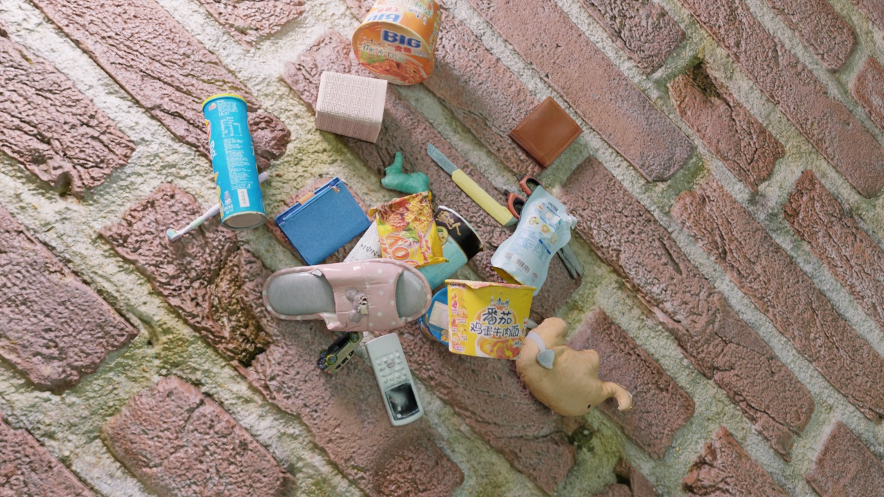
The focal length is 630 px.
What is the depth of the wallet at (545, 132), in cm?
123.0
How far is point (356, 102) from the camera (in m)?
1.050
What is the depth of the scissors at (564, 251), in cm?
119.4
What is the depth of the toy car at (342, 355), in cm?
103.1
